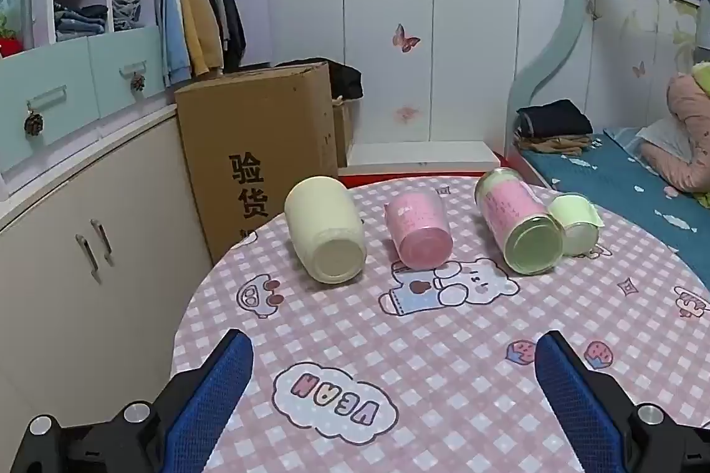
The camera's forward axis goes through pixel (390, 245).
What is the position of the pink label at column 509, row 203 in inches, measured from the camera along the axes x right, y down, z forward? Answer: (4.7, -1.1, 15.2)
